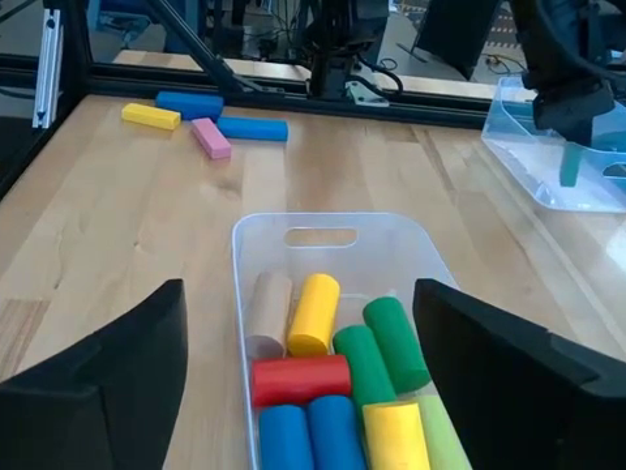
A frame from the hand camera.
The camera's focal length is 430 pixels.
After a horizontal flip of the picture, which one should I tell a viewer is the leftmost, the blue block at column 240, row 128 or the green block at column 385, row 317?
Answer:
the green block
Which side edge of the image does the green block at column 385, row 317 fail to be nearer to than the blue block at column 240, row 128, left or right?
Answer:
left
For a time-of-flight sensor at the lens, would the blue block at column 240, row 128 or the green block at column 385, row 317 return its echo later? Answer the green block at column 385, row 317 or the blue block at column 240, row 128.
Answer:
the blue block
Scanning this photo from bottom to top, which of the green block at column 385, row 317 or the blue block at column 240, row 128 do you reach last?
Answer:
the blue block
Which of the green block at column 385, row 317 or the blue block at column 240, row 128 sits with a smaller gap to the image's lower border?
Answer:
the green block
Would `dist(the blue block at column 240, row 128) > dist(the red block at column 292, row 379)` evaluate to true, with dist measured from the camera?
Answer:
yes
